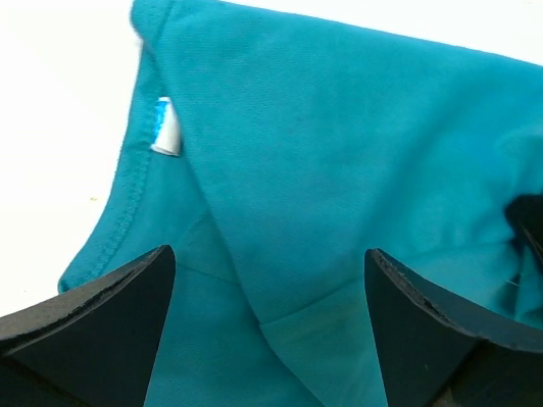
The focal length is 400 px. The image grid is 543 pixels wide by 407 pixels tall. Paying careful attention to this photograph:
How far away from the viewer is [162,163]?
180 mm

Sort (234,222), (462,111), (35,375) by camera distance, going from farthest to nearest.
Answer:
(462,111), (234,222), (35,375)

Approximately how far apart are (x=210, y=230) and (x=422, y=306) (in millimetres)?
108

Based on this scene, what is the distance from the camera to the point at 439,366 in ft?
0.254

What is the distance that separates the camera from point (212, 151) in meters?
0.170

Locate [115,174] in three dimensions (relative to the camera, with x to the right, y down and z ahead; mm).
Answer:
(-68, -13, 178)

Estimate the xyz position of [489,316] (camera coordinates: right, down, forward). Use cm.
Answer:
(4.6, 2.4, 8.3)

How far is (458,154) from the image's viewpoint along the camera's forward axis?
19.5 cm

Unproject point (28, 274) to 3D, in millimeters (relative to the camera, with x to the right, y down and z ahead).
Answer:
(-103, 30, 171)

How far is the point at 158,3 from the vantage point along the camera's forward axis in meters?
0.178

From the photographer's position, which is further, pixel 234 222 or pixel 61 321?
pixel 234 222

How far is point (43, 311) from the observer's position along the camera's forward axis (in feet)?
0.282

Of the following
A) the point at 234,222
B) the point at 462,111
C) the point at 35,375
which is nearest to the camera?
the point at 35,375

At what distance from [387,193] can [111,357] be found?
132mm

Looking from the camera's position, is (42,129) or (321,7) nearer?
(42,129)

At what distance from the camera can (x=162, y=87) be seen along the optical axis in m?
0.181

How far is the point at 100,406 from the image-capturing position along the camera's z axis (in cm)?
9.2

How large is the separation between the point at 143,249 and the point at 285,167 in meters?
0.071

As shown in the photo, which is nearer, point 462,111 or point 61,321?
point 61,321

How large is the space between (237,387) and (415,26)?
0.660 ft

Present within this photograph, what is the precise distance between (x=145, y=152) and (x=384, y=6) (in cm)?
14.4

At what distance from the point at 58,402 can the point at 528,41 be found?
272mm

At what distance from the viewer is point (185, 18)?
17.5 cm
